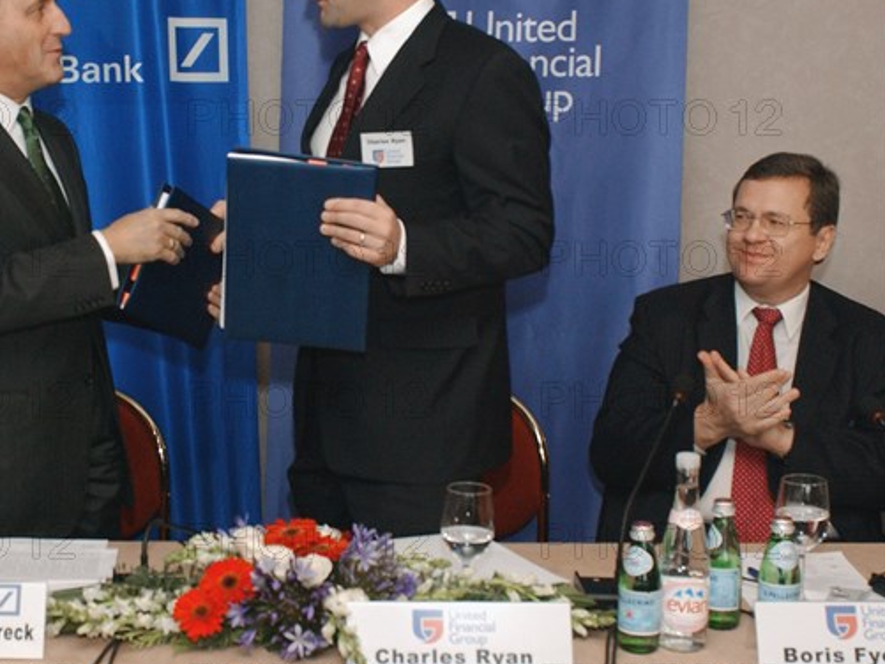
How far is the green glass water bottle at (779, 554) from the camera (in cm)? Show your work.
Edges: (779, 516), (779, 602)
Physical span: about 15.2 cm
Span in pixels = 602 - 516 = 86 px
Focal length: about 1350 px
Depth = focal length * physical span / span in pixels = 1350 * 15.2 / 86 = 238.6 cm
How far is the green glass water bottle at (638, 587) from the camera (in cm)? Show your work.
Edges: (642, 521), (637, 654)
Physical span: about 22.0 cm
Span in pixels = sqrt((642 - 637)^2 + (654 - 521)^2) = 133 px
Depth = focal length * physical span / span in pixels = 1350 * 22.0 / 133 = 223.3 cm
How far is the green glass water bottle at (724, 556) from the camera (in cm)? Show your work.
Edges: (723, 498), (726, 630)
Physical span: about 23.1 cm
Span in pixels = sqrt((726 - 723)^2 + (630 - 498)^2) = 132 px
Depth = focal length * physical span / span in pixels = 1350 * 23.1 / 132 = 236.3 cm
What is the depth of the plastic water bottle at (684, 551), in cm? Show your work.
Edges: (685, 452), (684, 651)
Physical span: about 33.5 cm
Span in pixels = sqrt((685 - 684)^2 + (651 - 452)^2) = 199 px
Depth = focal length * physical span / span in pixels = 1350 * 33.5 / 199 = 227.3 cm
